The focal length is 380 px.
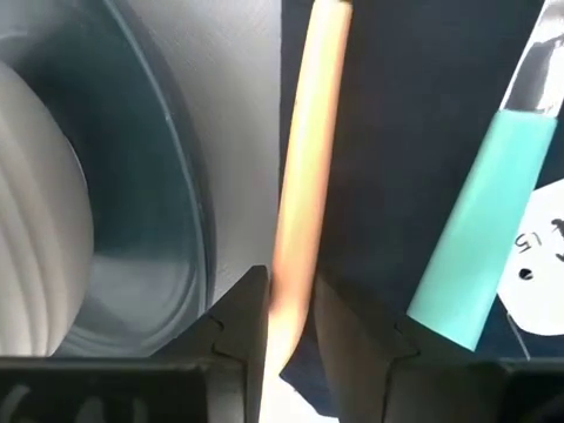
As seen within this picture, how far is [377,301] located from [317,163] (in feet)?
0.113

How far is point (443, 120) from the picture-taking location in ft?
0.284

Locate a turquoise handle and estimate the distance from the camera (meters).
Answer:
[482,236], 0.083 meters

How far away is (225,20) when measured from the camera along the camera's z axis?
10.7 cm

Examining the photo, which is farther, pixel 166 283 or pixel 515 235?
pixel 166 283

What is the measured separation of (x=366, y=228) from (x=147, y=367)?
7.7 centimetres

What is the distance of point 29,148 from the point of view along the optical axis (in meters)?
0.101

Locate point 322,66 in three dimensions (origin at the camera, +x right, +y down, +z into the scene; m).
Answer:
(0.009, -0.033, 0.088)

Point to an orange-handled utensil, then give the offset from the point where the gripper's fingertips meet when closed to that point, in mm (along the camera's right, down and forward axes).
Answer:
(302, 154), offset (2, -33, -17)

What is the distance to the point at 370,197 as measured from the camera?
0.099 m

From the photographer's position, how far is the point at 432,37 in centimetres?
8.2

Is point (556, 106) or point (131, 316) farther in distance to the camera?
point (131, 316)

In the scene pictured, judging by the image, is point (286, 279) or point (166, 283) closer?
point (286, 279)

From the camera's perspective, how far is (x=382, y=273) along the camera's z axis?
0.103 m

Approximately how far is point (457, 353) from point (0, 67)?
138mm

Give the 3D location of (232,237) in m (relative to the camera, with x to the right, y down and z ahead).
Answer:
(-0.018, 0.009, 0.133)

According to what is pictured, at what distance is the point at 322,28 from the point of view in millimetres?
87

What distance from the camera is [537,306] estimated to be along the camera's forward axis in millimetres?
89

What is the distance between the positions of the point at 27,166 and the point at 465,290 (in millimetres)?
114
